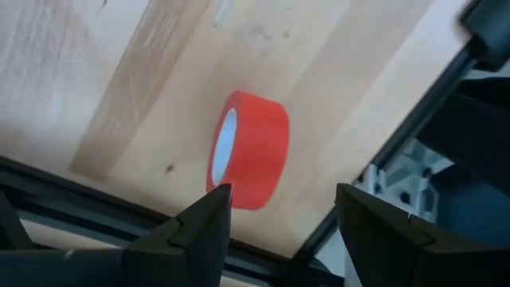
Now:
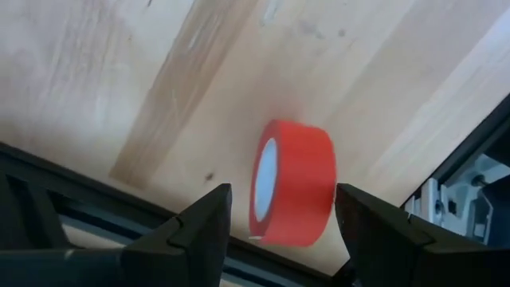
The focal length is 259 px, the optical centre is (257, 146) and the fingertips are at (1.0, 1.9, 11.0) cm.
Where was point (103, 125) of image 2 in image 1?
[59, 118]
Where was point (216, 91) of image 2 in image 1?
[174, 85]
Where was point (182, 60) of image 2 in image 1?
[140, 56]
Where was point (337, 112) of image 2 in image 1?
[287, 102]
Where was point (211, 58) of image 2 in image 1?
[168, 54]
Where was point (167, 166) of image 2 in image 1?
[127, 158]
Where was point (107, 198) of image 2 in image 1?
[66, 192]
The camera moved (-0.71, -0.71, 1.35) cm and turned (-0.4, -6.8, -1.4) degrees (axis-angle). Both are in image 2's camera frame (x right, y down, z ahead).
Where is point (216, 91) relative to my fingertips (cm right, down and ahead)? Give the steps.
Match in image 1: (174, 85)
Lens distortion: small
Without the rotation = (174, 85) rotated by (0.4, 6.8, 1.4) degrees = (208, 83)
Disparity in x = 208 − 216 = -8 px, too small to triangulate
Depth ≈ 13.7 cm
Right of the camera = (x − centre x) × depth / focal length = (216 − 257) × 13.7 / 259 = -2.2 cm
Down from the camera = (y − centre y) × depth / focal length = (91 − 146) × 13.7 / 259 = -2.9 cm
From the fingertips = (right, down, depth) − fingertips = (-2.2, -2.9, 13.7) − (1.0, 1.9, 11.0) = (-3.2, -4.8, 2.7) cm
Between the fingers? no
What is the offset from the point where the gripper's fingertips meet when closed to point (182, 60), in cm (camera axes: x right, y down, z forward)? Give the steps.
Match in image 1: (140, 56)
Lens distortion: small
Without the rotation = (140, 56) rotated by (0.4, 6.8, 1.4) degrees = (177, 56)
Disparity in x = 177 − 182 = -5 px, too small to triangulate
Depth ≈ 12.9 cm
Right of the camera = (x − centre x) × depth / focal length = (182 − 257) × 12.9 / 259 = -3.7 cm
Down from the camera = (y − centre y) × depth / focal length = (60 − 146) × 12.9 / 259 = -4.3 cm
From the fingertips = (right, down, depth) − fingertips = (-3.7, -4.3, 12.9) − (1.0, 1.9, 11.0) = (-4.7, -6.2, 1.9) cm
Between the fingers? no
